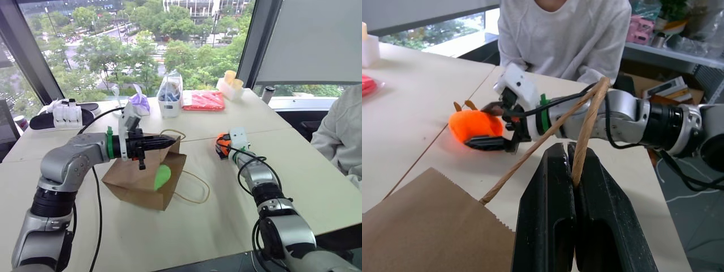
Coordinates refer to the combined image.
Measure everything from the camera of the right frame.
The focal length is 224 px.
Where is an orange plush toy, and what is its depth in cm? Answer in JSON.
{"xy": [472, 125], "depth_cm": 35.0}
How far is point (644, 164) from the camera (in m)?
0.413
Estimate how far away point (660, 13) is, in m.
1.296
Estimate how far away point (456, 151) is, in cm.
35.0
